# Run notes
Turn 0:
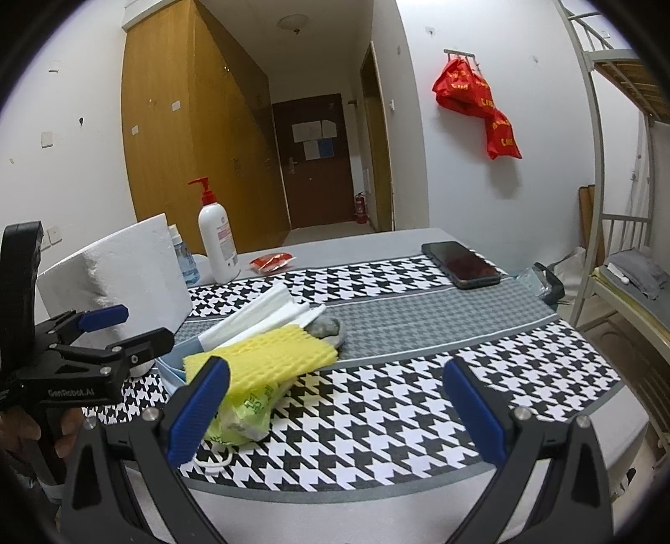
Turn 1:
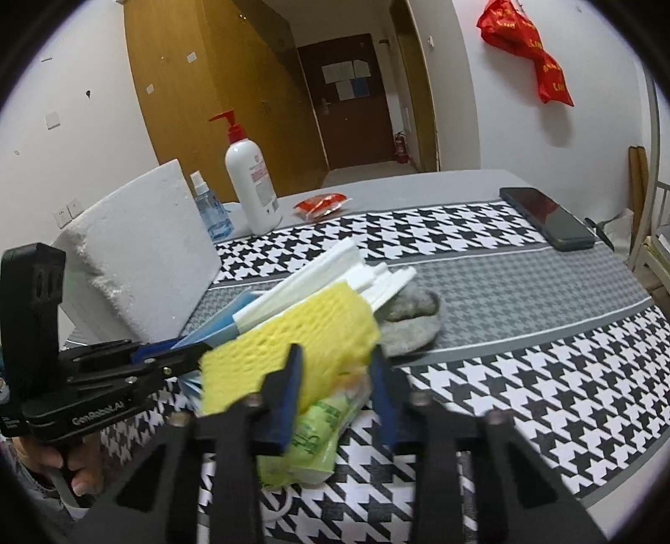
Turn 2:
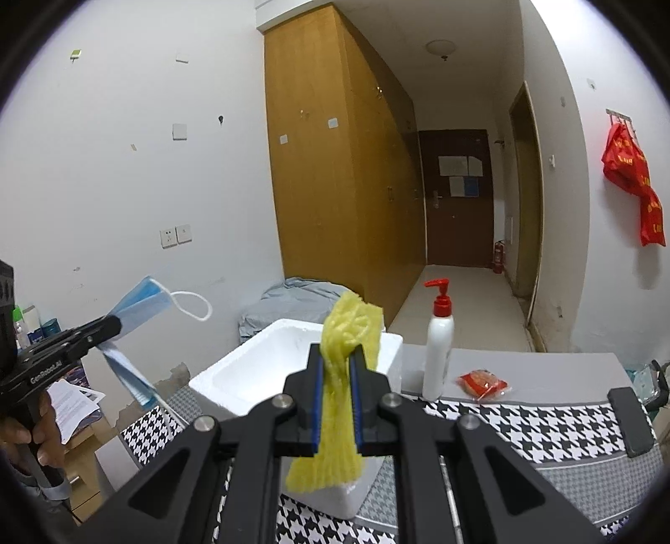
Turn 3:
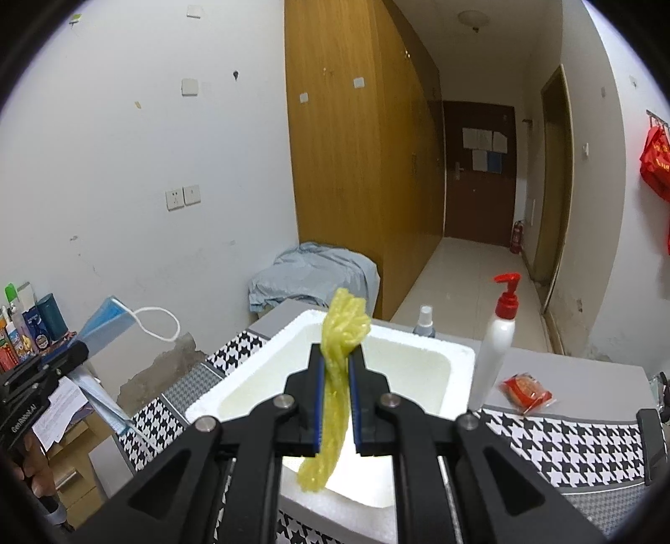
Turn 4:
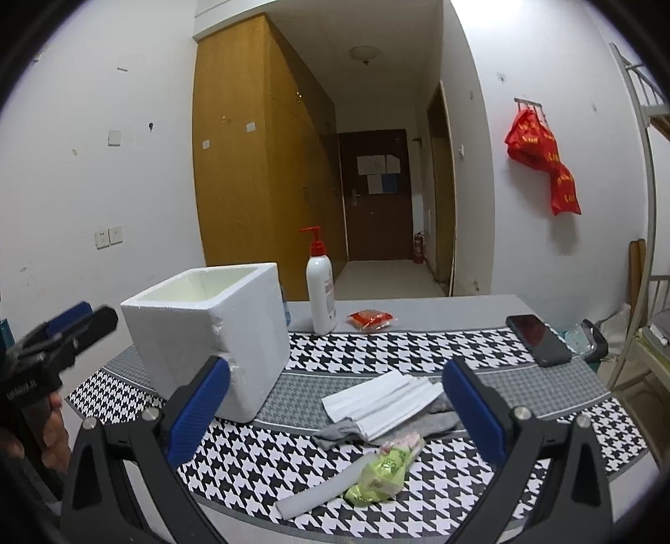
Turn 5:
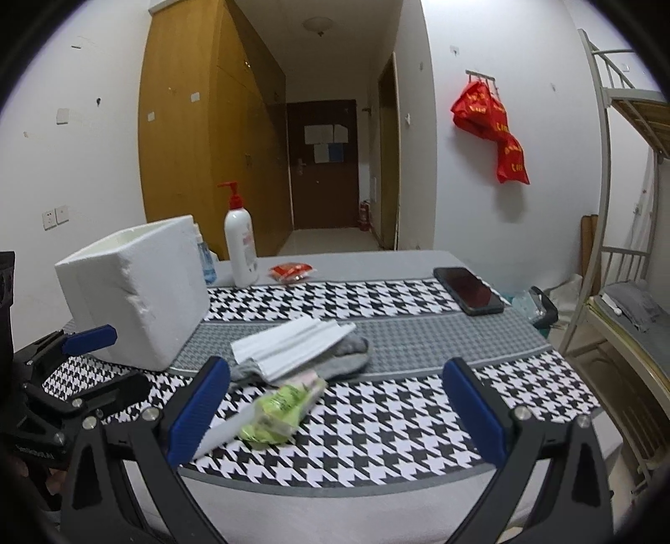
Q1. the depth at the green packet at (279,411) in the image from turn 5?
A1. 183 mm

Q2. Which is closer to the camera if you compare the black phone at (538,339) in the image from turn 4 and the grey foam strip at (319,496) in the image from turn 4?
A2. the grey foam strip

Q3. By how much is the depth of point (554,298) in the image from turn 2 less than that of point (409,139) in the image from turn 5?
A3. 348 mm

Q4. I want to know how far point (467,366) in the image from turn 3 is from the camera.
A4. 182 mm

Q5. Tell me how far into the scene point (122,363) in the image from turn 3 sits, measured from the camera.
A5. 774 mm

